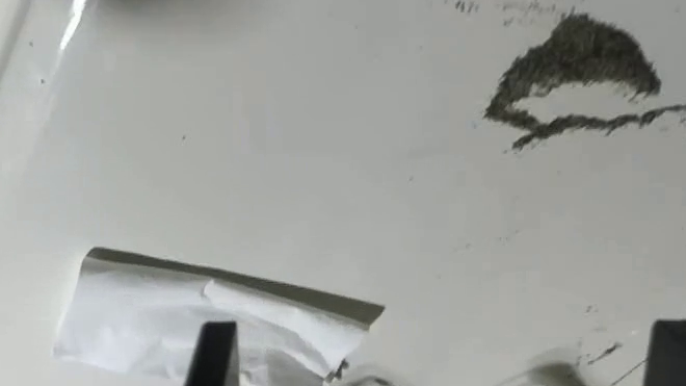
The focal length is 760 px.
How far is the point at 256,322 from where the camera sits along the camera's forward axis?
450 mm

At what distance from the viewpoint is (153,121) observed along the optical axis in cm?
35.4

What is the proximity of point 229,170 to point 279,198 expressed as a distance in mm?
31

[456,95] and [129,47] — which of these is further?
[456,95]

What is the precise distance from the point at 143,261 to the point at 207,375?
29.6 centimetres

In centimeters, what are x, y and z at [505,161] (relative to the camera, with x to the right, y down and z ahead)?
(8.2, -1.5, 39.6)

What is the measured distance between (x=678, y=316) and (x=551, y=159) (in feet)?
0.578

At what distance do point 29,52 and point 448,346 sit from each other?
0.305 m

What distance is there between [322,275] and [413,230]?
0.191ft

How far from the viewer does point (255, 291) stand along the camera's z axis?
434 millimetres

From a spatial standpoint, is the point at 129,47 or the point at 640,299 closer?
the point at 129,47

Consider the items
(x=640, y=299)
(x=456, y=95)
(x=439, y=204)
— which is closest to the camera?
(x=456, y=95)

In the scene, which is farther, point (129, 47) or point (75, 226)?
point (75, 226)

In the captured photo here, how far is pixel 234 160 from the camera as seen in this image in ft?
1.227

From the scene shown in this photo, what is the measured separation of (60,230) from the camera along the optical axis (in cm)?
39.1

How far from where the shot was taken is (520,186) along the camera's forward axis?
1.338 feet

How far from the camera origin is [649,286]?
475 millimetres

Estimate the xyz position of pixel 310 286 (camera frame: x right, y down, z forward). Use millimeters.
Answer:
(-19, 54, 437)

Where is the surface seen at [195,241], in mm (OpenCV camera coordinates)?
(-79, 26, 406)

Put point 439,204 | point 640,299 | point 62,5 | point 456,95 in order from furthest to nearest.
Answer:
point 640,299 > point 439,204 > point 456,95 > point 62,5

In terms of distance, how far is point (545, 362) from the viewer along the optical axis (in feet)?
1.683

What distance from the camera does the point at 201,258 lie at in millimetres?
414

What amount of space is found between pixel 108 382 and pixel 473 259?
240mm
